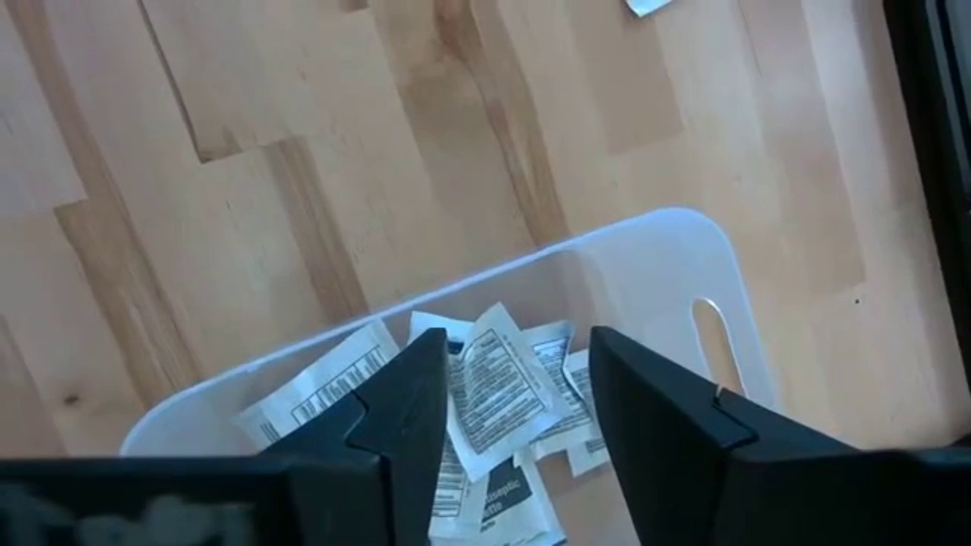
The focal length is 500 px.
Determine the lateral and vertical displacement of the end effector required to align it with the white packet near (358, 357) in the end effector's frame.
Left: 61 mm, then down: 48 mm
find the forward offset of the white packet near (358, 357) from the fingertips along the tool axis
80 mm
